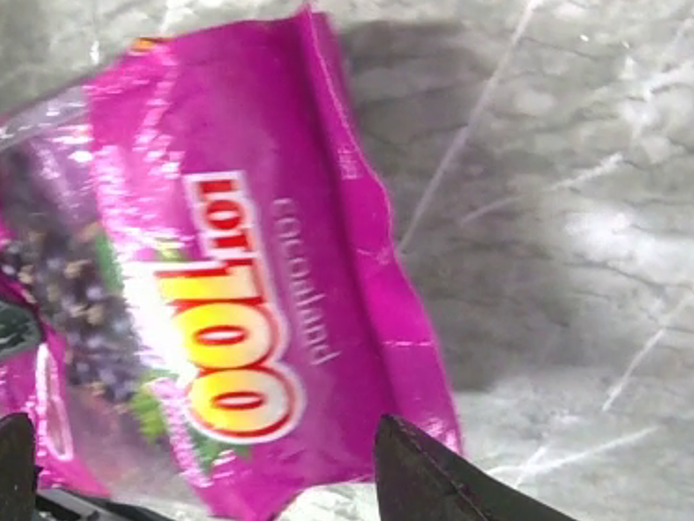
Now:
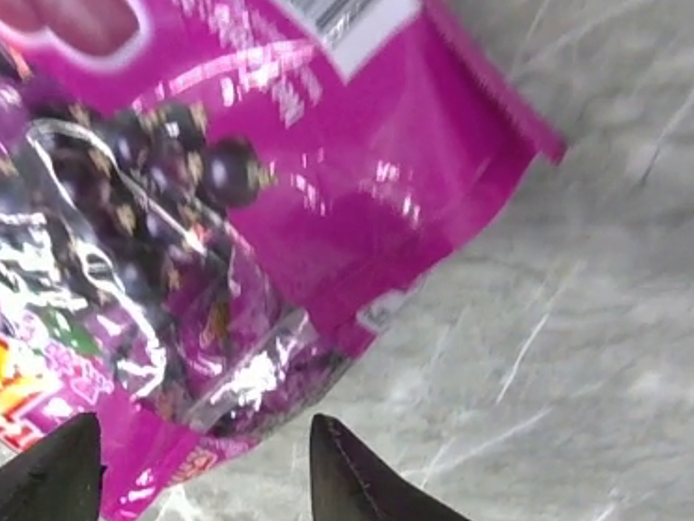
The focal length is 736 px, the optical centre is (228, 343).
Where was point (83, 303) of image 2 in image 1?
moved
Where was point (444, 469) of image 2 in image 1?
[541, 471]
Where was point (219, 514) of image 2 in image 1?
hidden
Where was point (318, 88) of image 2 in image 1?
moved
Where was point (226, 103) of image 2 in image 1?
moved
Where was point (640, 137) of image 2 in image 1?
out of view
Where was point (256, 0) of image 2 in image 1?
moved
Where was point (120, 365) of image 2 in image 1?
moved
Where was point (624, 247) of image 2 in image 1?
out of view
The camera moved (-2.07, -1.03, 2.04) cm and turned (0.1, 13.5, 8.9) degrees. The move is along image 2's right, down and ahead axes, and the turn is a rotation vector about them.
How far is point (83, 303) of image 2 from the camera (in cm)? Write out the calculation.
In image 1: it moved, so can't triangulate
Estimated depth: about 17.1 cm
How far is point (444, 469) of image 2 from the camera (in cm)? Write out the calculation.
In image 1: (541, 471)
Lens distortion: small
Without the rotation = (541, 471) rotated by (-0.1, -13.5, -8.9) degrees = (367, 430)
Parallax in x = 367 - 444 = -77 px
Pixels from centre = 367 - 228 = 139 px
Depth = (focal length * move right - pixels from centre * move ahead) / parallax = (736 * (-2.07) - 139 * 2.04) / (-77) = (-1523.52 - 283.56) / (-77) = -1807.08 / (-77) = 23.5 cm
